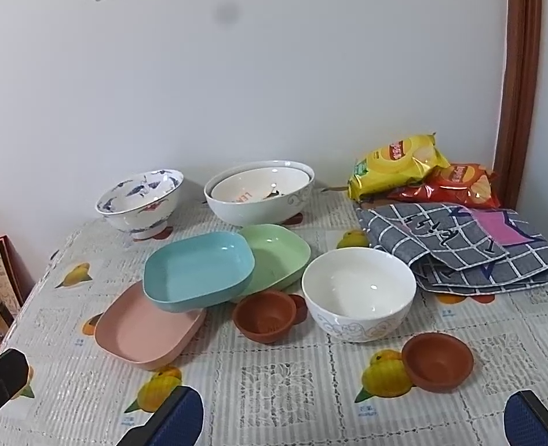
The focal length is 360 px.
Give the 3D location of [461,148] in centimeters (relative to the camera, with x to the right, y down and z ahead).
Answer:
(39.7, -17.9, 69.6)

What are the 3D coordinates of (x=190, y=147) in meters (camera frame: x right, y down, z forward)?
(-0.175, -0.159, 0.717)

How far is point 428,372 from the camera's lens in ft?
0.986

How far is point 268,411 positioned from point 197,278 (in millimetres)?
202

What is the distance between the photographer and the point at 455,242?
0.456m

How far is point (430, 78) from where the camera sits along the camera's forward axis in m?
0.637

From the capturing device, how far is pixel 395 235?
17.03 inches

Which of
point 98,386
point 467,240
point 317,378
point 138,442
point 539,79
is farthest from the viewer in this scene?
point 539,79

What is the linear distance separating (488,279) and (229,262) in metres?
0.338

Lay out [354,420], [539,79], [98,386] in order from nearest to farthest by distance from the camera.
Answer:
[354,420]
[98,386]
[539,79]

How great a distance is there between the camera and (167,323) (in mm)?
425

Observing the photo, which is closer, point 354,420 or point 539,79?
point 354,420

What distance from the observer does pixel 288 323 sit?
1.207ft

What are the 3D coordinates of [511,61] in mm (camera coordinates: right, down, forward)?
(461, -369, 574)

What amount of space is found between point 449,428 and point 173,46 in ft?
2.442

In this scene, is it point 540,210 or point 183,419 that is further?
point 540,210

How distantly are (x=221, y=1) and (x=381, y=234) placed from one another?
20.77 inches

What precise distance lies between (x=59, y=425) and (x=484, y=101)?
91.2cm

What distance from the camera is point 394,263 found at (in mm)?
391

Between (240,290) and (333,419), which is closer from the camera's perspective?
(333,419)

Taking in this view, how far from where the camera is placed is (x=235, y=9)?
596mm

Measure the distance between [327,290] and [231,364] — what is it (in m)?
0.138

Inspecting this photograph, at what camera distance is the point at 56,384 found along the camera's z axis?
36.4 centimetres
